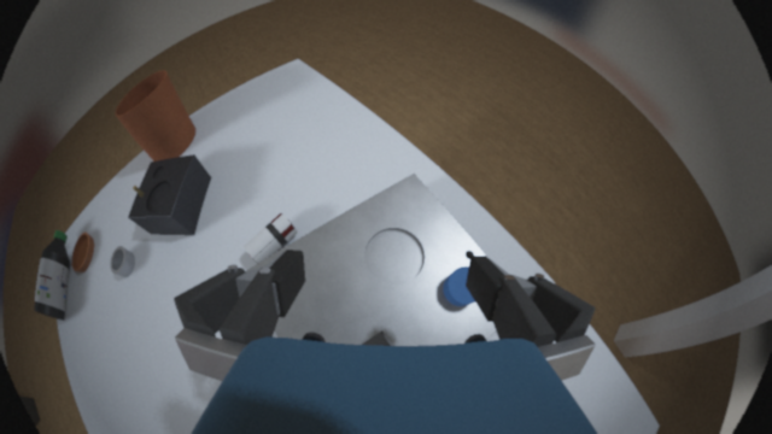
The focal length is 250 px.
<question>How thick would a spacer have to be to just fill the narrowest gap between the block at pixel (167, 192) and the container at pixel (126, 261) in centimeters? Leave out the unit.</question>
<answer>4.0</answer>
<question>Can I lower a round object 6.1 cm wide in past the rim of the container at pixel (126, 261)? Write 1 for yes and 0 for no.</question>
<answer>0</answer>
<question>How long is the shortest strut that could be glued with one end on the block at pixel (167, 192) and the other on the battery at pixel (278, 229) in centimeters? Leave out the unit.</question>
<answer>8.4</answer>
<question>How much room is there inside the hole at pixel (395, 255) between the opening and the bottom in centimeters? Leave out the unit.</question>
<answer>0.4</answer>
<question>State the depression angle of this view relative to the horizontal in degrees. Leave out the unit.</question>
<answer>62</answer>
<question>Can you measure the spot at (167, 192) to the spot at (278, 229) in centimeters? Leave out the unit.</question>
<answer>15.1</answer>
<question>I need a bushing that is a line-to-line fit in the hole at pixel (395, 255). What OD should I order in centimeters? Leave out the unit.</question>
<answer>5.0</answer>
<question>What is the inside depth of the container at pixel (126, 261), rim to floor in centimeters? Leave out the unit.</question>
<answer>1.5</answer>
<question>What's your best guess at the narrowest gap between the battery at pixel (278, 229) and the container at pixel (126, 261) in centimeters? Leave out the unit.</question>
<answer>18.7</answer>
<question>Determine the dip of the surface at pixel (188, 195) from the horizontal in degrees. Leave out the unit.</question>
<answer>90</answer>
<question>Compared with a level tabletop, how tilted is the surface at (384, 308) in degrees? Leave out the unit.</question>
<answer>0</answer>
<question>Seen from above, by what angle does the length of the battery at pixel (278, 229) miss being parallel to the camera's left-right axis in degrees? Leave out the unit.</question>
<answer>49</answer>
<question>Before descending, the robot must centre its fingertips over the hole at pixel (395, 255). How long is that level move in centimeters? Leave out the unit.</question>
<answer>3.7</answer>
